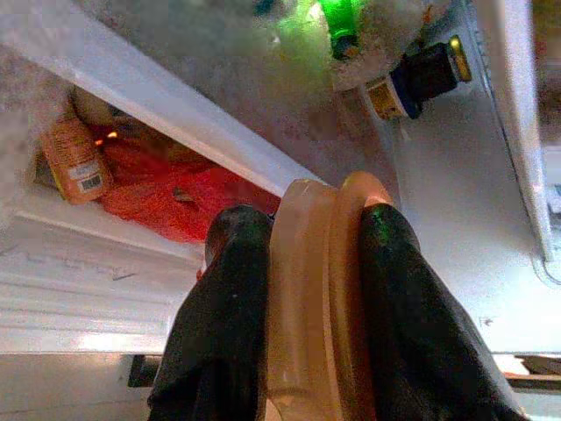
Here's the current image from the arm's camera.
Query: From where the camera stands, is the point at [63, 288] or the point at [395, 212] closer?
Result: The point at [395, 212].
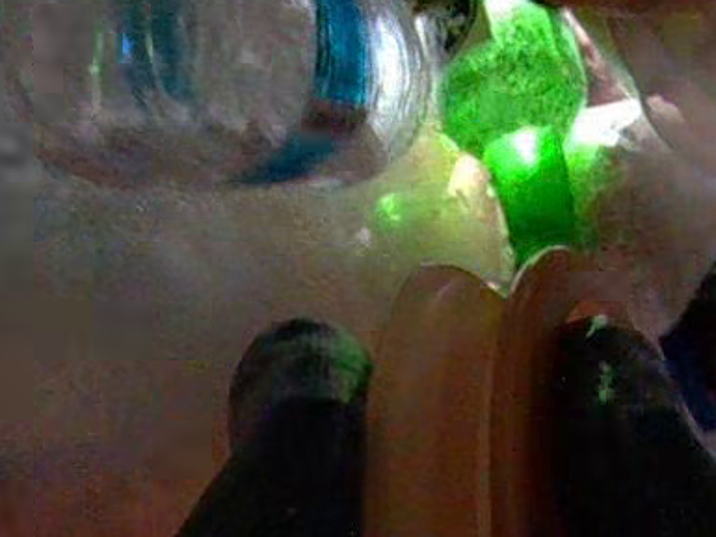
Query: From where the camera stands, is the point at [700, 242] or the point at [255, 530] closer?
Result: The point at [255, 530].
